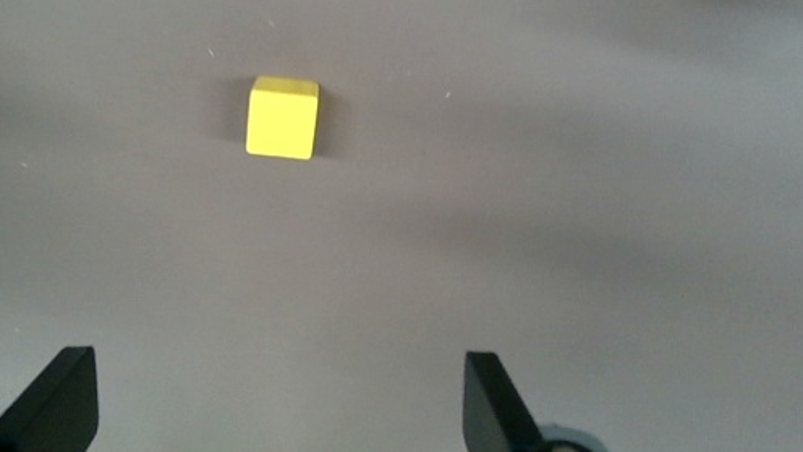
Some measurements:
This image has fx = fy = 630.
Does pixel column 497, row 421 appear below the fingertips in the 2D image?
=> Yes.
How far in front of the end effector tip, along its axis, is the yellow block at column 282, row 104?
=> Something like 0.306 m.
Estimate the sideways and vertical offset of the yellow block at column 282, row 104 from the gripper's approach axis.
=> The gripper should go 0.020 m left and 0.050 m up.
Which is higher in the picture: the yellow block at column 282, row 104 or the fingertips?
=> The yellow block at column 282, row 104 is higher in the picture.
